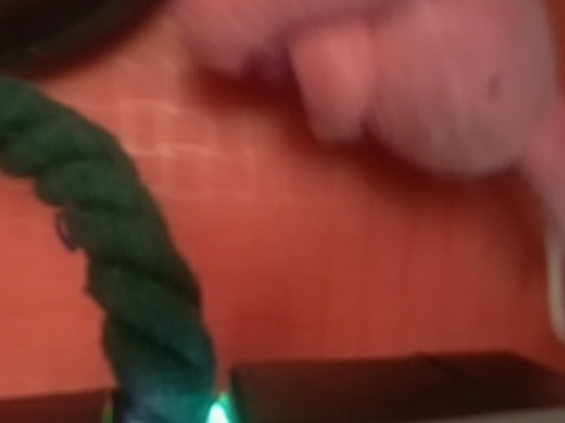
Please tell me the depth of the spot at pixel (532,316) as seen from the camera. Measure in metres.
Approximately 0.118 m.

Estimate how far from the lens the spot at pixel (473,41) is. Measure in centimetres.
8.1 cm.

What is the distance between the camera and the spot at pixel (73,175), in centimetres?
About 9.4 cm.

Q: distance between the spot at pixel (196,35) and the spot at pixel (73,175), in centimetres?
Around 3.4 cm, point to point.

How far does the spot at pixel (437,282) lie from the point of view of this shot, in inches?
I'd estimate 4.5 in.

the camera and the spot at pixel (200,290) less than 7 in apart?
Yes.

